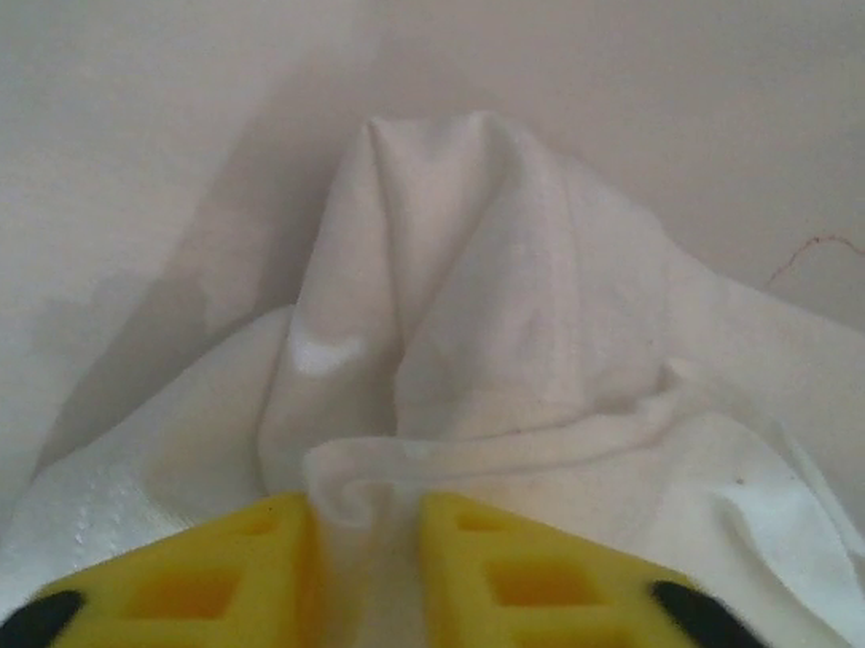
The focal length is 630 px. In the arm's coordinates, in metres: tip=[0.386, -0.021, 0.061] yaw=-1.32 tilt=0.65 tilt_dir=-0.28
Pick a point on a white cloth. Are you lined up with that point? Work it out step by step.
White cloth: pixel (502, 338)
Where the gripper would land, going straight down: (366, 523)
Error right in the image ~ 0.025 m
Error up in the image ~ 0.028 m
Image right, in the arm's axes = (cos(yaw), sin(yaw)) = (cos(-1.32), sin(-1.32)) = (0.248, -0.969)
Image up, in the arm's axes = (-sin(yaw), cos(yaw)) = (0.969, 0.248)
Move = error right * image right + error up * image up = 0.025 * (0.248, -0.969) + 0.028 * (0.969, 0.248) = (0.033, -0.017) m
Goal = tip + move = (0.386, -0.021) + (0.033, -0.017) = (0.419, -0.038) m
Distance to move = sqrt(0.033**2 + (-0.017)**2) = 0.037 m
Lined up (within 0.02 m)? 0.037 >= 0.02, so no
